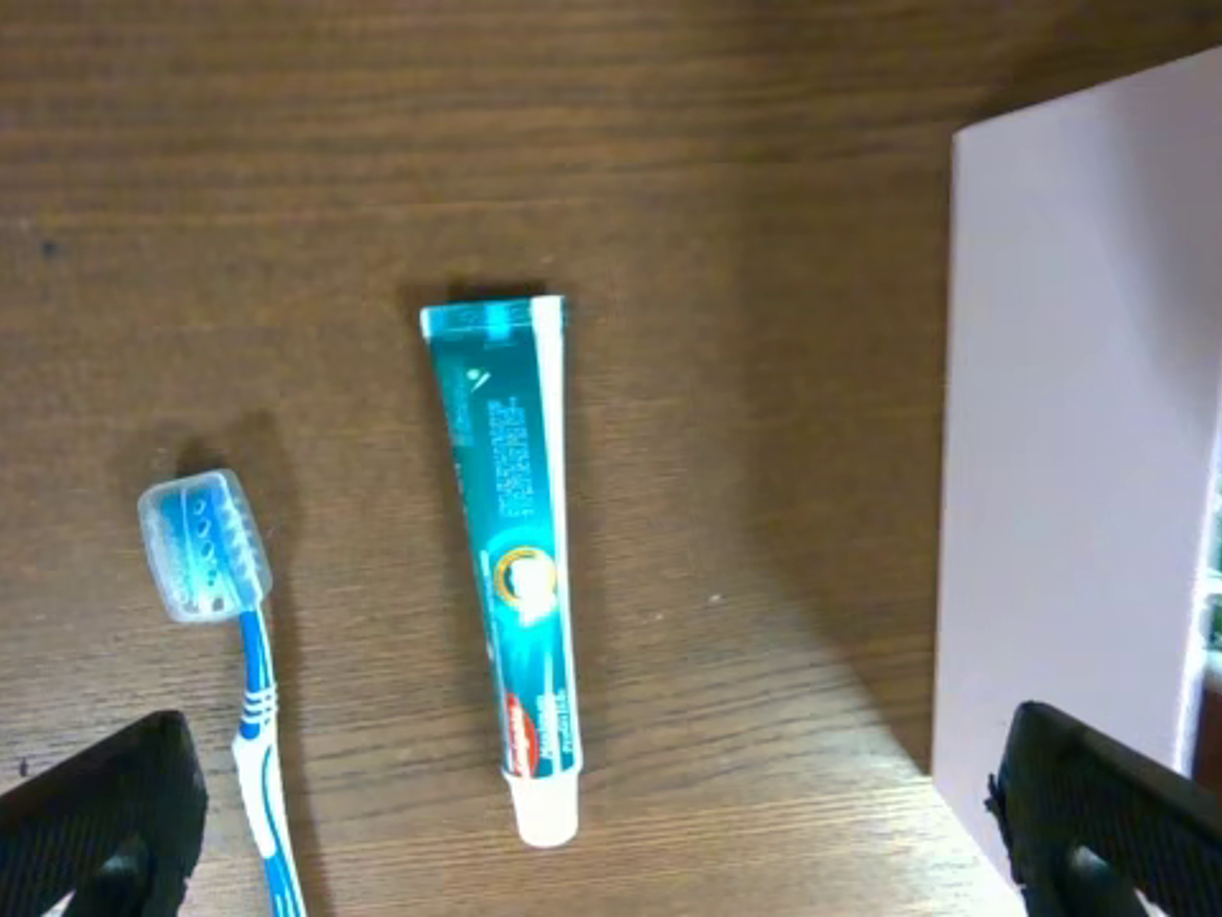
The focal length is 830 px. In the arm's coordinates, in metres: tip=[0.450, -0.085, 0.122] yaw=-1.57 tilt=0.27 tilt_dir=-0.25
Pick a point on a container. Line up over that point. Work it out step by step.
Container: at (1078, 436)
Going straight down, the gripper lands at: (573, 488)
Error right in the picture ≈ 0.102 m
Error up in the picture ≈ 0.025 m
Picture right, in the arm's axes = (cos(yaw), sin(yaw)) = (cos(-1.57), sin(-1.57)) = (0.001, -1.000)
Picture up, in the arm's axes = (-sin(yaw), cos(yaw)) = (1.000, 0.001)
Move = error right × picture right + error up × picture up = 0.102 × (0.001, -1.000) + 0.025 × (1.000, 0.001) = (0.025, -0.102) m
Goal = tip + move = (0.450, -0.085) + (0.025, -0.102) = (0.475, -0.187) m
Length of the move = √(0.025² + (-0.102)²) = 0.105 m
Already lined up (within 0.02 m)? 0.105 ≥ 0.02, so no
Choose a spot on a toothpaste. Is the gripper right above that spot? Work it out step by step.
Toothpaste: at (512, 551)
Going straight down, the gripper lands at: (573, 488)
Error right in the picture ≈ -0.015 m
Error up in the picture ≈ -0.011 m
Picture right, in the arm's axes = (cos(yaw), sin(yaw)) = (cos(-1.57), sin(-1.57)) = (0.001, -1.000)
Picture up, in the arm's axes = (-sin(yaw), cos(yaw)) = (1.000, 0.001)
Move = error right × picture right + error up × picture up = -0.015 × (0.001, -1.000) + (-0.011) × (1.000, 0.001) = (-0.011, 0.015) m
Goal = tip + move = (0.450, -0.085) + (-0.011, 0.015) = (0.439, -0.070) m
Length of the move = √((-0.011)² + 0.015²) = 0.019 m
Lined up (within 0.02 m)? 0.019 < 0.02, so yes
